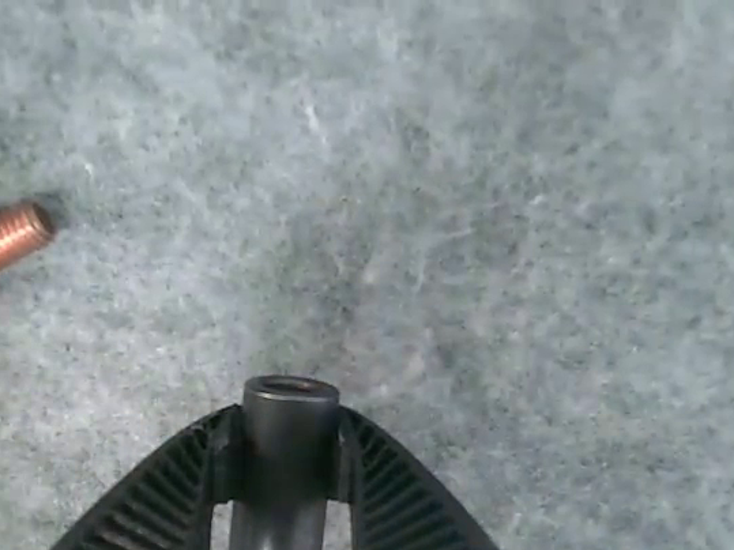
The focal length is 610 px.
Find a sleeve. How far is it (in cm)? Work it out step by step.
Position in the image: (283, 470)
Edge pixels: (244, 474), (337, 482)
Apparent size = √((337 − 244)² + (482 − 474)²) = 93 px
Actual size ≈ 1.8 cm
Distance = focal length × actual size ÷ apparent size = 610 × 1.8 ÷ 93 = 11.8 cm
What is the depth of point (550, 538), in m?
0.149
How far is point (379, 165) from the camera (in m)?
0.132
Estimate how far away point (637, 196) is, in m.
0.133
